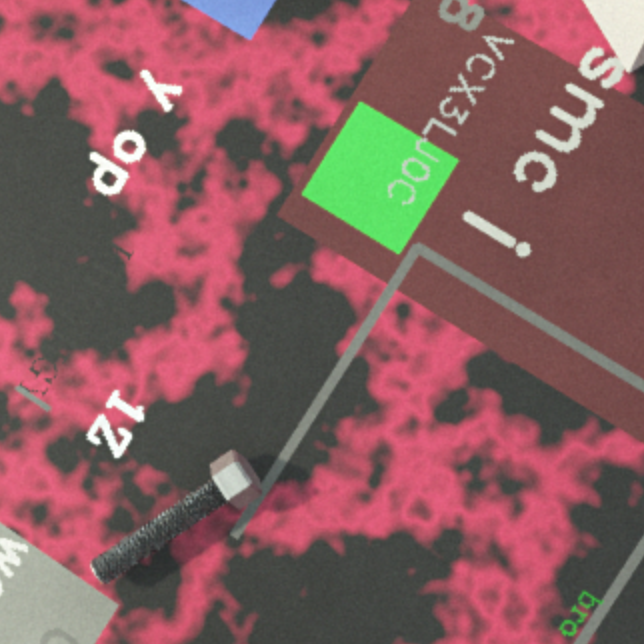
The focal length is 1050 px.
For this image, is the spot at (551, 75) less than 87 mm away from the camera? nope
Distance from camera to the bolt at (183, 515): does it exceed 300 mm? nope
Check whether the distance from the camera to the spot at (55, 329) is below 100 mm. nope
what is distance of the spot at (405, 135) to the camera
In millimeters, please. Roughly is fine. 213 mm
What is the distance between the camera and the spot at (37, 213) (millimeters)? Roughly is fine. 221 mm
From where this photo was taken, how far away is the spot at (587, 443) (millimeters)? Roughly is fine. 203 mm
